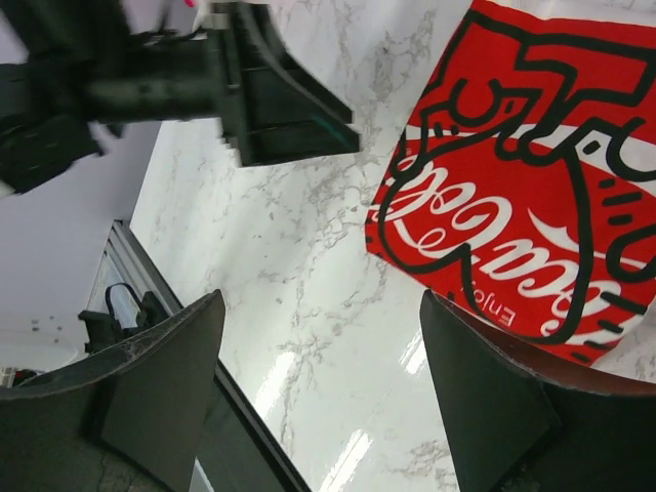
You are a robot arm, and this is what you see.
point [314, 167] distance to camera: 0.454 m
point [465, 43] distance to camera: 0.299 m
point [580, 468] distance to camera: 0.061 m
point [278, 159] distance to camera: 0.281 m
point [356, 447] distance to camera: 0.399 m
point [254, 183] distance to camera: 0.521 m
